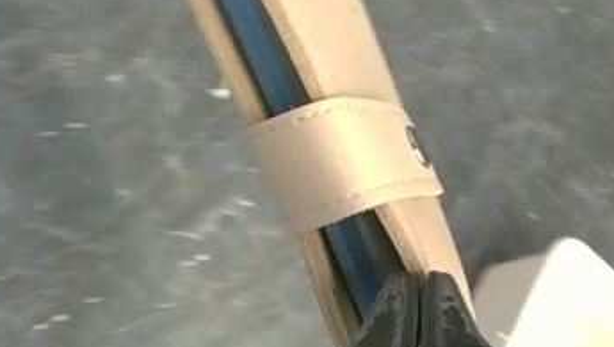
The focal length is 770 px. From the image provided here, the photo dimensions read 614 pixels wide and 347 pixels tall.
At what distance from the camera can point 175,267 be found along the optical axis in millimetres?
340

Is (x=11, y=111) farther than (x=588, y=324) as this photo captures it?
No

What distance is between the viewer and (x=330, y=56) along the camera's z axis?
0.149 meters

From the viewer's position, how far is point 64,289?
1.055 ft

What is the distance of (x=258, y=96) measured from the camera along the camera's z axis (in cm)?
14.9

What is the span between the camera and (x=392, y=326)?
0.110m

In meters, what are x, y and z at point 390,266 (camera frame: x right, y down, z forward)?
(0.016, 0.018, 0.147)

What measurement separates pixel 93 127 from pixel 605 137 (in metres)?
0.293

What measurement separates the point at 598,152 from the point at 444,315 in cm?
37.2

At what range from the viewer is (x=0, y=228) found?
316 millimetres

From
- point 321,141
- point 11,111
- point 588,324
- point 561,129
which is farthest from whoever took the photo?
point 561,129

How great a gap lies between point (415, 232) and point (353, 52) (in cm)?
3.9

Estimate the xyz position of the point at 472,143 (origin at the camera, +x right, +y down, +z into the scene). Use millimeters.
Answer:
(91, -16, 411)

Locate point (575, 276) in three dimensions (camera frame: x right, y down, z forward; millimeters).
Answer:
(127, 49, 349)

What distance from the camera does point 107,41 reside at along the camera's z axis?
1.122ft

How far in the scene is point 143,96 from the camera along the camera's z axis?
34.5cm

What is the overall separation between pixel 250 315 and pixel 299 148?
0.721 ft

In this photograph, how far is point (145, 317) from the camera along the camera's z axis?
0.332m

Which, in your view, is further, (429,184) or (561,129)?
(561,129)

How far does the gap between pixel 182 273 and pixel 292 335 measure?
5.8 cm

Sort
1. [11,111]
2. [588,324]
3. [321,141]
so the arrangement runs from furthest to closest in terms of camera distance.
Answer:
[588,324] > [11,111] > [321,141]

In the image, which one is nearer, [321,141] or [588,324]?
[321,141]

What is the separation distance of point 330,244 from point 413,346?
46mm
